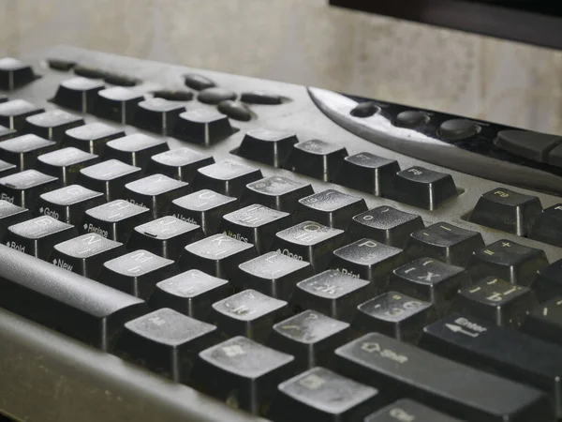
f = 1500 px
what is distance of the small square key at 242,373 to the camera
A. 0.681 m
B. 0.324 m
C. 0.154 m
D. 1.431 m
B
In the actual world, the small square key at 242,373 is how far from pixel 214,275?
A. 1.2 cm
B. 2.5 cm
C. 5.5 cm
C
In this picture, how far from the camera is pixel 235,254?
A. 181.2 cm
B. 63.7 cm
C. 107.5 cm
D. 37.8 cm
D
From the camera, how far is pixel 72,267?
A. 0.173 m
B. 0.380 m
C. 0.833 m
B
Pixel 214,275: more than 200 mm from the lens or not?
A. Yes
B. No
A
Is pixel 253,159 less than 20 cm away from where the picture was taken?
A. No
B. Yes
A
